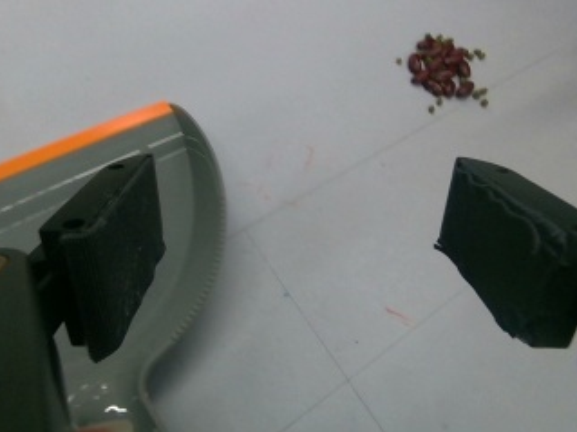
**Is the distance from the camera to the surface at (264, 333) smaller than the distance from the camera to the surface at (568, 241)?**
no

**what's the real distance the surface at (527, 329) to the surface at (264, 333)
I need it in millimetres. Roughly is fine. Digits only.**
129

**Give me the range from the camera to the surface at (308, 42). I need it in millimetres. Roughly is fine. Digits only.**
281

**How far from the camera would you say the surface at (527, 329) is, in millimetres? Roughly is fine. Digits only.**
81

**The surface at (185, 293) is how far from the camera, in millimetres? Roughly is fine. Digits only.**
192

**Can you tell how far the surface at (386, 156) is from the camera, in millimetres? Roughly is fine. Digits only.**
243

**Camera distance of the surface at (386, 273), in millimetres? Roughly is fine. Digits only.**
209

**What's the 3D distance the surface at (568, 241) to the surface at (386, 273), in millimetres? Roughly is fine. Digits only.**
139

